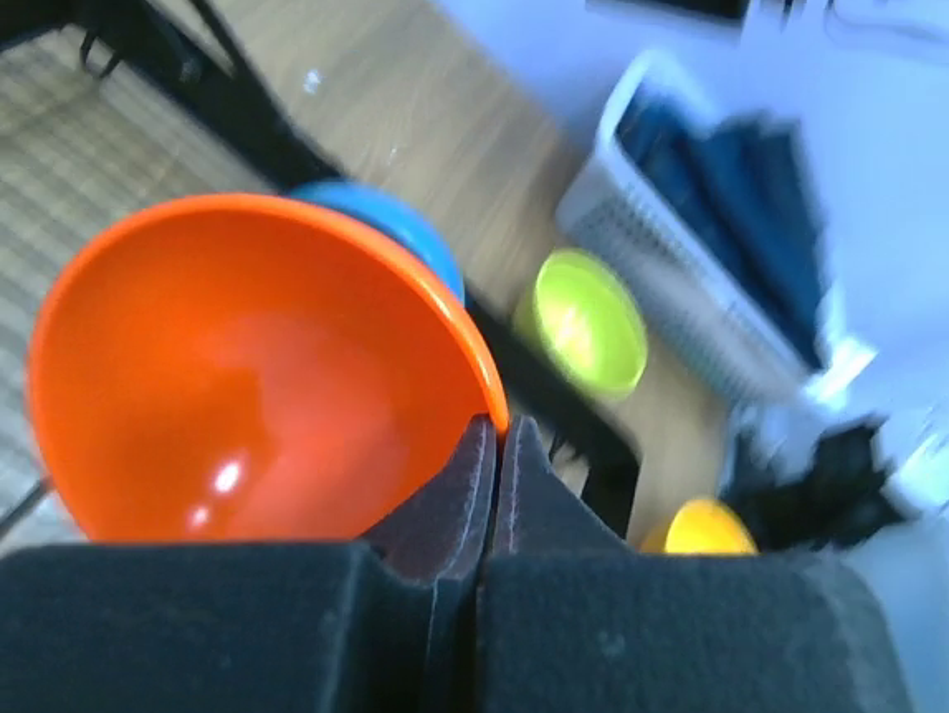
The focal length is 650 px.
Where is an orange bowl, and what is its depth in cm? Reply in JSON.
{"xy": [255, 369], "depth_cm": 16.1}
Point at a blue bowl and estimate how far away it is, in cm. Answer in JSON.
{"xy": [366, 204], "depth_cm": 30.4}
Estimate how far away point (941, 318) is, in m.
0.756
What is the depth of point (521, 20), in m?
0.682
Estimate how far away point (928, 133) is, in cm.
63.4
